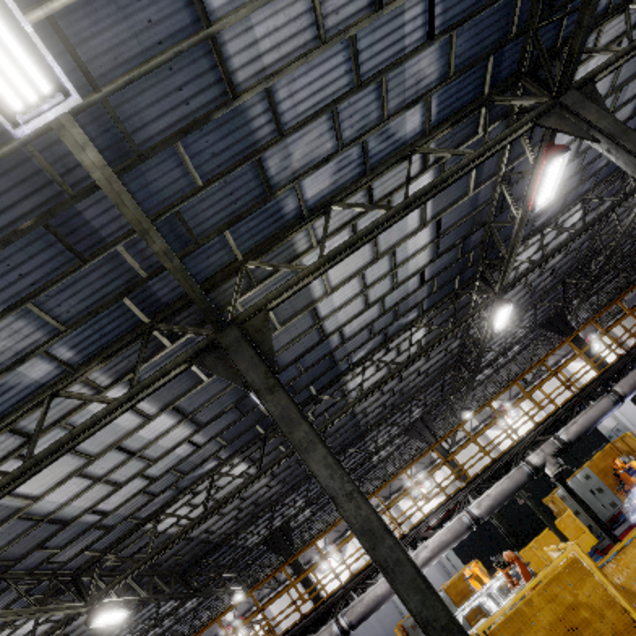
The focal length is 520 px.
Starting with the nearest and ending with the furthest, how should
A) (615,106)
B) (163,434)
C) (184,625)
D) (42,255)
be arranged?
(42,255) → (163,434) → (615,106) → (184,625)

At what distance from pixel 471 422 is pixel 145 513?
27507 mm

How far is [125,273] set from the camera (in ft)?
26.6

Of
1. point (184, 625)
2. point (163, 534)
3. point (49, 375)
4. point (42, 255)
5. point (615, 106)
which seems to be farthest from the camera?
point (184, 625)

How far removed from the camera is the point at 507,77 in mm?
10253

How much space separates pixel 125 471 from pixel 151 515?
344 cm

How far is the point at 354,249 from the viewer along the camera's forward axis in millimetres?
9135

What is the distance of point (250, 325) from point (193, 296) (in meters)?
1.45

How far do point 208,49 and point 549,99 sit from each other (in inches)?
262

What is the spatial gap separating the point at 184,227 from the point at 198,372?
396 centimetres

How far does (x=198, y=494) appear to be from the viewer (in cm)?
1623

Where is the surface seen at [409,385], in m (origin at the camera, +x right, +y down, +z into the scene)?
(4.02, 2.97, 22.00)

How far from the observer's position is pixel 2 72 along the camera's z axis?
4010 millimetres

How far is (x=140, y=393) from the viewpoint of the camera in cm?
849

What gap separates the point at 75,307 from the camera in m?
8.01

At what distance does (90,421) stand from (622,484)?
1628 cm

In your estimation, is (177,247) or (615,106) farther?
(615,106)

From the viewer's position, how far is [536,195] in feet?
37.7

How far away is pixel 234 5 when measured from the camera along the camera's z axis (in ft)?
20.4

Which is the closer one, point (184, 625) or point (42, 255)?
point (42, 255)

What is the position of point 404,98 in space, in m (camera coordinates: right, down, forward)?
(1.51, -3.69, 8.98)

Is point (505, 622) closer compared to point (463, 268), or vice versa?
point (505, 622)

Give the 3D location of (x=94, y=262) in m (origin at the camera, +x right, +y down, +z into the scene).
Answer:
(-3.08, -0.74, 7.54)
